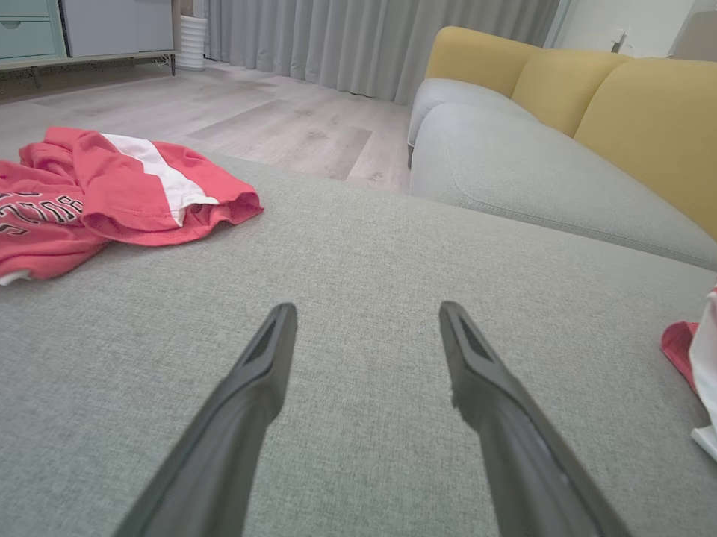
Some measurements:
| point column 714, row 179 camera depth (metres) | 0.764 |
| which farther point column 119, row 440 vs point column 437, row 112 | point column 437, row 112 |
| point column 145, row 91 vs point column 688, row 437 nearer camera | point column 688, row 437 |
